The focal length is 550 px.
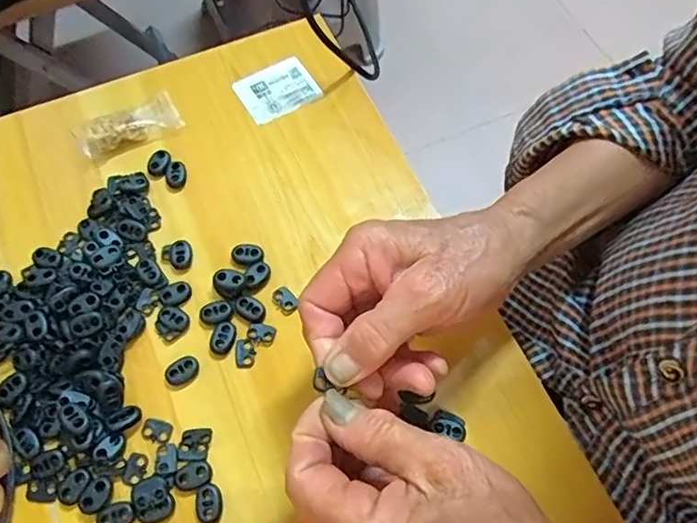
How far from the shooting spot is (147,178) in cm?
40.5

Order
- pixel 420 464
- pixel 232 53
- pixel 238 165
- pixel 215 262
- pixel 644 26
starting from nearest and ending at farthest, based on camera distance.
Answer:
pixel 420 464
pixel 215 262
pixel 238 165
pixel 232 53
pixel 644 26

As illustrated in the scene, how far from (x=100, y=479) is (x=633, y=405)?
29.6 centimetres

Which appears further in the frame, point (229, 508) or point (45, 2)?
point (45, 2)

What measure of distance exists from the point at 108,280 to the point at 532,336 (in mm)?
288

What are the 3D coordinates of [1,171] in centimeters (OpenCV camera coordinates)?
(-26.8, -7.0, 41.3)

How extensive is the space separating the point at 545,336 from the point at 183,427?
0.800ft

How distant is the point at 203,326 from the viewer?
1.165 ft

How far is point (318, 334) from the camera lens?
273mm

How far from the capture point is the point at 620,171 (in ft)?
1.09

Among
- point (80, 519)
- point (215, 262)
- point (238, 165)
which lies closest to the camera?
point (80, 519)

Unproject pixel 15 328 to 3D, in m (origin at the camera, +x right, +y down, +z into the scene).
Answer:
(-0.213, 0.043, 0.337)

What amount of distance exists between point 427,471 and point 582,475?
161mm

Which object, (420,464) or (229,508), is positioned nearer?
(420,464)

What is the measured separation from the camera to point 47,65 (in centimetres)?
73.0

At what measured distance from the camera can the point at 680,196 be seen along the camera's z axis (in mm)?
333

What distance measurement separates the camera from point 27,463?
0.31m

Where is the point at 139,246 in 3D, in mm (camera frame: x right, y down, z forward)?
(-147, -11, 380)

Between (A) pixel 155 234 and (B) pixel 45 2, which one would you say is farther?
(B) pixel 45 2

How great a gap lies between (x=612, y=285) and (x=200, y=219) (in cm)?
26.7

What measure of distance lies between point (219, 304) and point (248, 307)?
19mm

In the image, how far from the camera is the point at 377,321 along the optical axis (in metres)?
0.26

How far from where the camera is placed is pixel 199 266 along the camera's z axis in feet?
1.21
